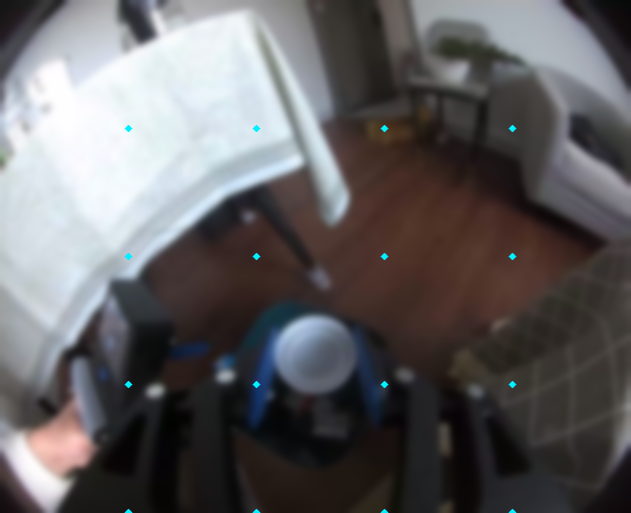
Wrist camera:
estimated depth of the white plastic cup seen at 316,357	4.7 inches
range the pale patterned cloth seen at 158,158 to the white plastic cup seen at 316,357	12.1 inches
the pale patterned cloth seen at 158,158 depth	9.7 inches
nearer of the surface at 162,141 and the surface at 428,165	the surface at 162,141
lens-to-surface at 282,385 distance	19.4 inches
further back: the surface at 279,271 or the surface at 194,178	the surface at 279,271
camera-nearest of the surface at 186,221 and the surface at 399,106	the surface at 186,221
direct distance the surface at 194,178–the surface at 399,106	86.8 inches
